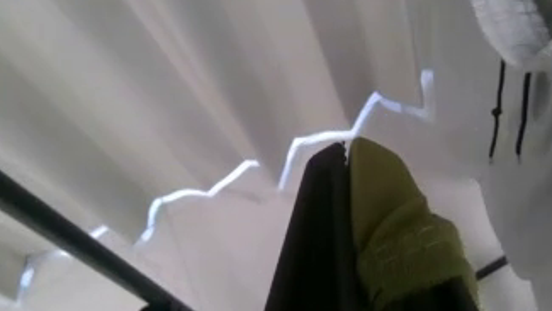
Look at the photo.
(1) Calculate the distance from the spot at pixel (354, 119) to the spot at pixel (70, 274). (in feet)
Solution: approx. 3 feet
(2) Tell me how far into the scene the spot at pixel (185, 148) sits, measured from the camera. (in feet)
Solution: approx. 5 feet
(3) Quick one: depth of the spot at pixel (204, 0)? (in feet)
Solution: approx. 4 feet
(4) What's the distance to the spot at pixel (245, 85) from the camera position? (in feet)
Solution: approx. 4 feet
(5) Quick one: depth of the spot at pixel (70, 274)? (in feet)
Solution: approx. 5 feet
(6) Depth to the spot at pixel (274, 119), please. (in feet)
Solution: approx. 5 feet
